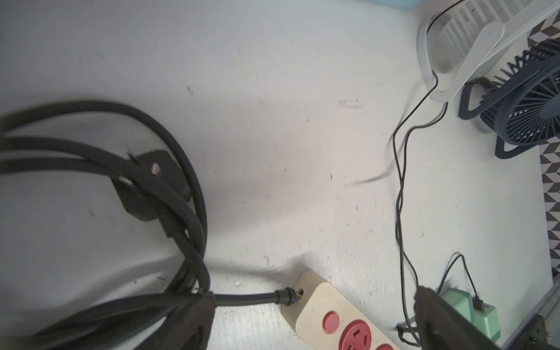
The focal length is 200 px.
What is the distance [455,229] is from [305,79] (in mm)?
319

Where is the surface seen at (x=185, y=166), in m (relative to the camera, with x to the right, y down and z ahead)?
(-0.077, -0.010, 0.145)

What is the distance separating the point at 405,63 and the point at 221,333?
1.233ft

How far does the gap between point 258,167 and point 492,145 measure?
1.622 ft

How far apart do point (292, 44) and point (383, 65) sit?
0.451 ft

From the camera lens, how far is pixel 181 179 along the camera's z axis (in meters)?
0.14

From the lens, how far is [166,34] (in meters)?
0.15

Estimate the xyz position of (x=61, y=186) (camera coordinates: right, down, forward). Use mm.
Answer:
(-140, 3, 120)

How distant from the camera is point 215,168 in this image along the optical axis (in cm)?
15.9

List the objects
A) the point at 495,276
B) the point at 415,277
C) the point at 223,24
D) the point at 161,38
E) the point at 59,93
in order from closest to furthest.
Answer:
the point at 59,93 < the point at 161,38 < the point at 223,24 < the point at 415,277 < the point at 495,276

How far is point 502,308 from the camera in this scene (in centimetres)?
36.1

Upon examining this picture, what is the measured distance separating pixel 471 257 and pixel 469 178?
125 millimetres

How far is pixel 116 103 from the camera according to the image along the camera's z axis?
130mm

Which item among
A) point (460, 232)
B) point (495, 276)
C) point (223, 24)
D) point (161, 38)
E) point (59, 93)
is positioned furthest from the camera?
point (495, 276)

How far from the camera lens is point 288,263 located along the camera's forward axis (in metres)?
0.18

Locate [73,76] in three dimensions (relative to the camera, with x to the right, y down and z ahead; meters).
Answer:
(-0.139, -0.063, 0.126)

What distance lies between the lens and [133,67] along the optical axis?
0.14 meters

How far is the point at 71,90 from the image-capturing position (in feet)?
0.41

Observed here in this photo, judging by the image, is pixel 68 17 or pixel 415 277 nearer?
pixel 68 17

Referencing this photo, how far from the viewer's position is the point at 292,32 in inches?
7.87

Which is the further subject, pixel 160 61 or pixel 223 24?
pixel 223 24

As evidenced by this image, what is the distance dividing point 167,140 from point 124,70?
0.05m

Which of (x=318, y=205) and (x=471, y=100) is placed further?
(x=471, y=100)
